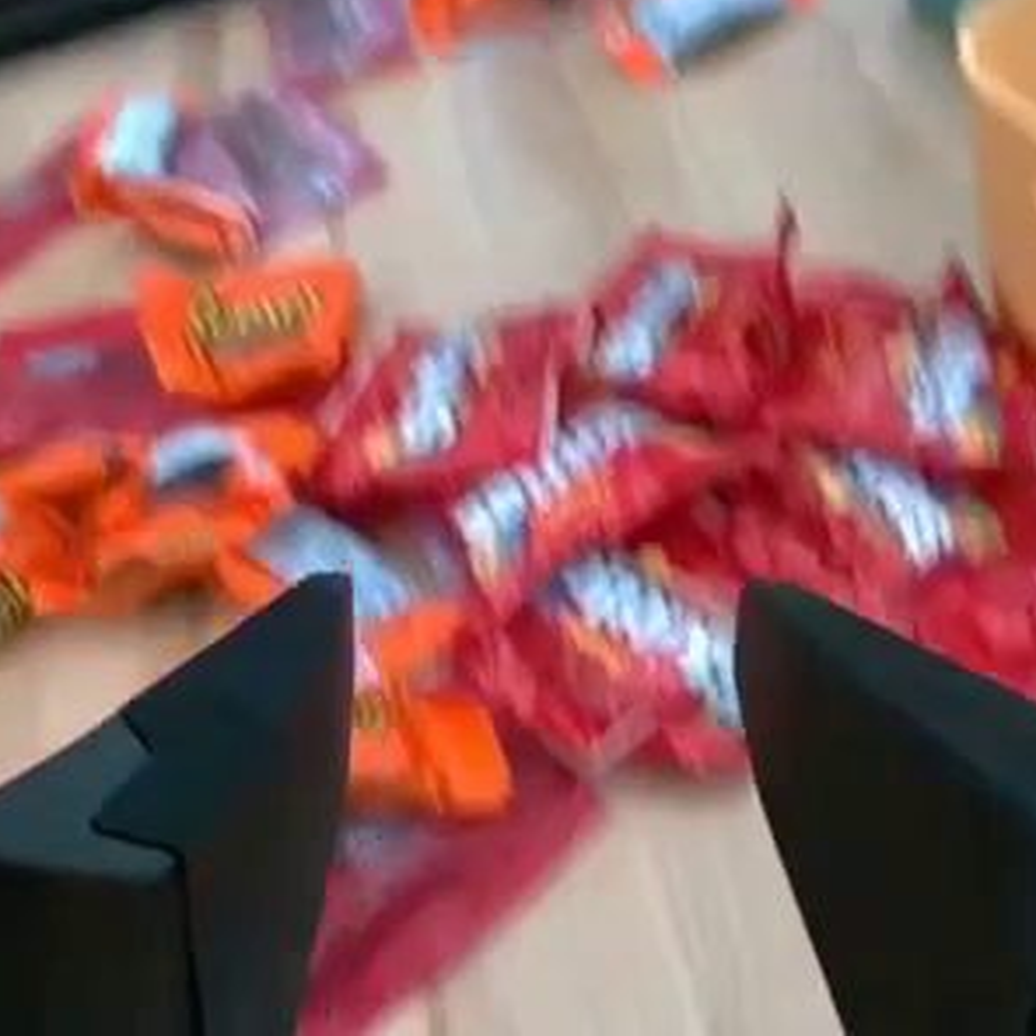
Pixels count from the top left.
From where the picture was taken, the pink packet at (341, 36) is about 50.4 cm away.
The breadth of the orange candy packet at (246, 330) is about 6.3 cm.
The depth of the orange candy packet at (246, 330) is 34.9 cm.
